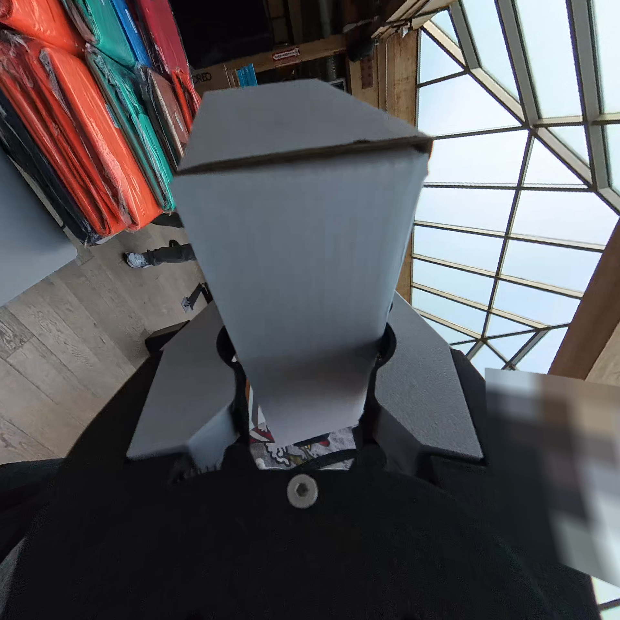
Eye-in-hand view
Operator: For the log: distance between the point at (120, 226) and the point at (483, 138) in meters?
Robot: about 5.72 m
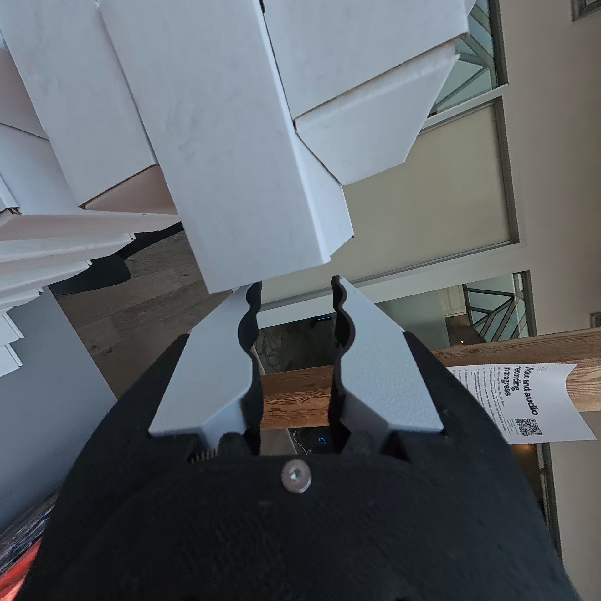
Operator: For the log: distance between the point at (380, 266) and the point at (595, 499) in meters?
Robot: about 2.74 m
